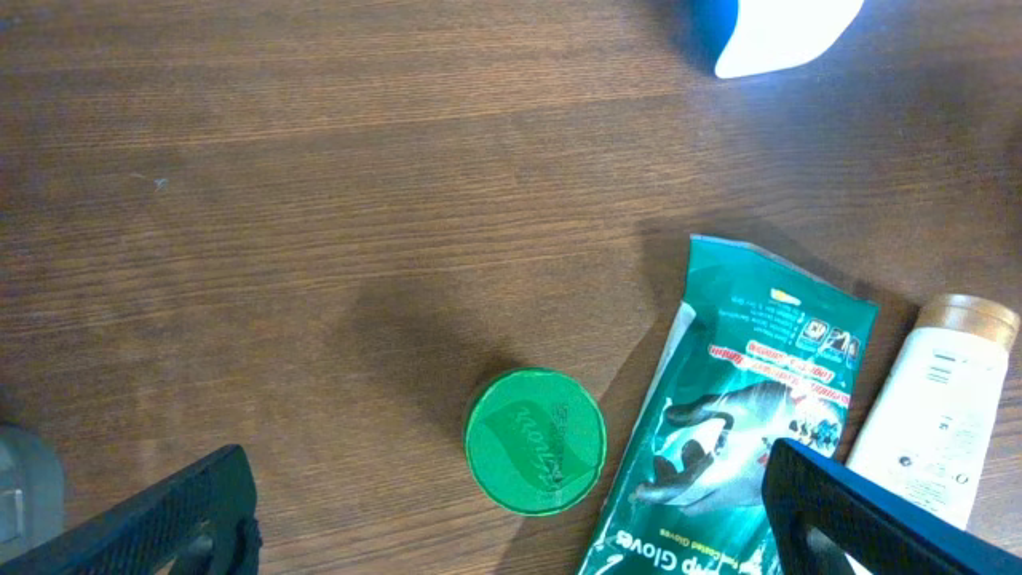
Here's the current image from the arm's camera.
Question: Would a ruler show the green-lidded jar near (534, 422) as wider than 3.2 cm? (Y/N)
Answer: Y.

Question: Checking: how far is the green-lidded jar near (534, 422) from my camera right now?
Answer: Maybe 24 cm.

